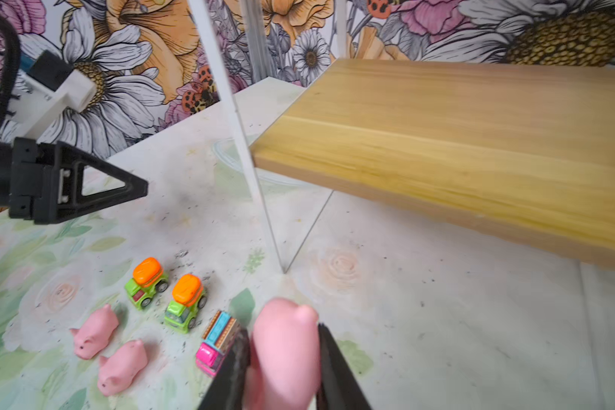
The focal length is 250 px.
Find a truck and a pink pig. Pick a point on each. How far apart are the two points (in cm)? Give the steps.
Truck: at (224, 327), depth ≈ 24.1 cm
Pink pig: at (282, 376), depth ≈ 7.5 cm
Offset in the image plane ≈ 8.6 cm
Depth offset = 24.1 - 7.5 = 16.6 cm
Straight-line distance = √(offset in the image plane² + depth offset²) = √(8.6² + 16.6²) = 18.7 cm
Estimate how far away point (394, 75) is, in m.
0.255
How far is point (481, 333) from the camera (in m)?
0.236
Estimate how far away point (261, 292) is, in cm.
29.6
